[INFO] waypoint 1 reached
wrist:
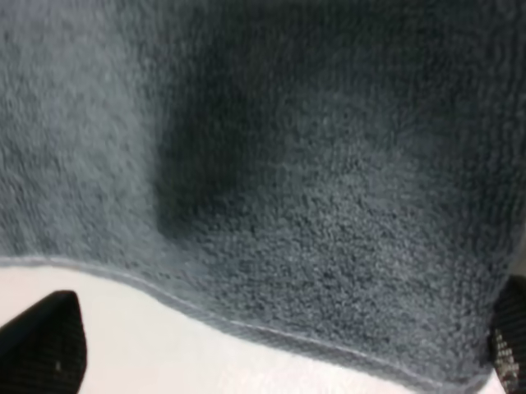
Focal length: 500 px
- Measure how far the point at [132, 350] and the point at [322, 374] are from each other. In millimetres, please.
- About 89 millimetres.
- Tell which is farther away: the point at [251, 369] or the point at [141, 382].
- The point at [141, 382] is the farther one.
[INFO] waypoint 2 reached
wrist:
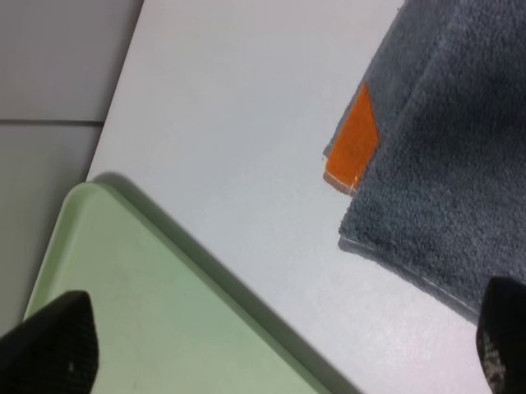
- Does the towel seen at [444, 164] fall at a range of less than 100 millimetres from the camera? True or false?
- False
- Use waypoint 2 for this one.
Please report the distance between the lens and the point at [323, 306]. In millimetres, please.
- Close to 270 millimetres.
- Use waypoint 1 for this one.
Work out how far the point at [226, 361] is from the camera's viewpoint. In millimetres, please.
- Maybe 191 millimetres.
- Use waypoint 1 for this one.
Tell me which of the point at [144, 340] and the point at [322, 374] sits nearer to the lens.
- The nearer one is the point at [322, 374].
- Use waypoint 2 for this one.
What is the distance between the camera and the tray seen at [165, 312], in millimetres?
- Depth: 333 millimetres.
